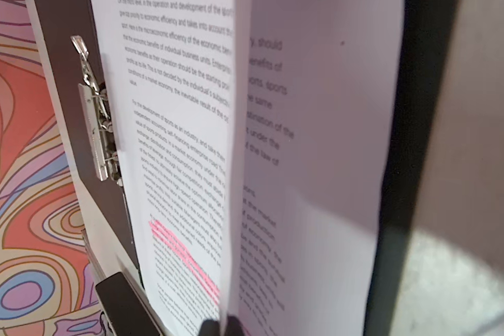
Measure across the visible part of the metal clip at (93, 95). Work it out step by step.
Real span ≈ 10.2 cm
Edge pixels: (81, 37), (111, 178)
Span in the image = √((111 − 81)² + (178 − 37)²) = 144 px
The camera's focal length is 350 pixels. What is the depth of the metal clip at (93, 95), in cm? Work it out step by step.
Distance = focal length × real span / span in the image = 350 × 10.2 / 144 = 24.8 cm
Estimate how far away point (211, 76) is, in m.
0.14
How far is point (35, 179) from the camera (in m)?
0.68
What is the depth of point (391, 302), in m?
0.10
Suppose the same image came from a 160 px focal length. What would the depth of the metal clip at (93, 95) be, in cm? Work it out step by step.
Distance = focal length × real span / span in the image = 160 × 10.2 / 144 = 11.3 cm
